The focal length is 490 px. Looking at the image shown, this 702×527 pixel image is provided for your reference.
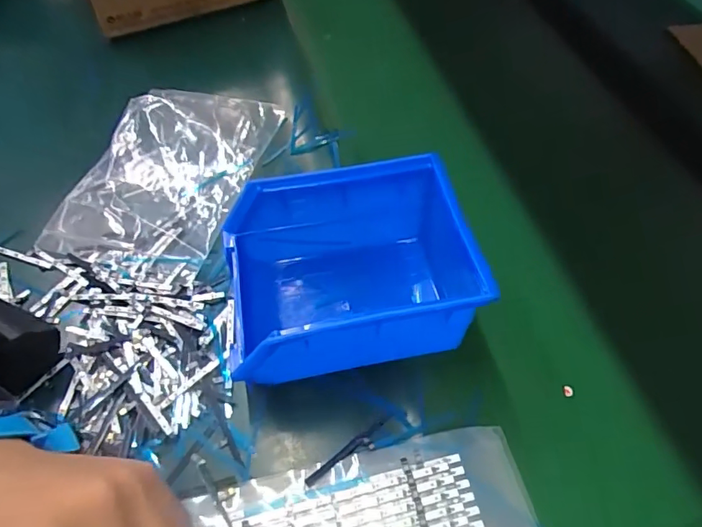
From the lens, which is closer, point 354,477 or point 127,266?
point 354,477

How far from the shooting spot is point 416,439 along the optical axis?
0.269 meters

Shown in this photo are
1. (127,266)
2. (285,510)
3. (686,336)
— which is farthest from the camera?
(686,336)

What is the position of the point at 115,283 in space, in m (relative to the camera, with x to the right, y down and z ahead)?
(-0.155, 0.013, 0.324)

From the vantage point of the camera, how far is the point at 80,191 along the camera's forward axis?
379 mm

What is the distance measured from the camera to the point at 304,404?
0.940 feet

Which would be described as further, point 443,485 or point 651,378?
point 651,378

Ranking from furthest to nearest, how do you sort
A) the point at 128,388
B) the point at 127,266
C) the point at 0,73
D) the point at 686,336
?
the point at 0,73
the point at 686,336
the point at 127,266
the point at 128,388

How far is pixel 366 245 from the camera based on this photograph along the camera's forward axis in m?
0.340

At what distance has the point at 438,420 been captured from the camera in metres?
0.278

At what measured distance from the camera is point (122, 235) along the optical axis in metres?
0.348

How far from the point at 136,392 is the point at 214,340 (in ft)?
0.169

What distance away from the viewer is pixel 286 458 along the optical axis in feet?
0.886

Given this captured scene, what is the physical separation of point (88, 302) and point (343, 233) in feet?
0.569

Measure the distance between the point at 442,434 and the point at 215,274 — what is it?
0.178m

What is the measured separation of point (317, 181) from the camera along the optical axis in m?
0.292

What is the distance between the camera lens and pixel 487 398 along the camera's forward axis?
0.297m

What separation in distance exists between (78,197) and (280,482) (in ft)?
0.870

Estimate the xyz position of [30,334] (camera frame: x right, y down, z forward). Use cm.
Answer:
(-18.1, 4.0, 27.8)

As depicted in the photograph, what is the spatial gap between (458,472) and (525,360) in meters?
0.095

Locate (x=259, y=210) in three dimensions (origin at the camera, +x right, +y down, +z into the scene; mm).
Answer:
(-56, -32, 304)

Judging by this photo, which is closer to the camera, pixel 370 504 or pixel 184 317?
pixel 370 504

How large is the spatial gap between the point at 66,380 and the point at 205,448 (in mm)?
100
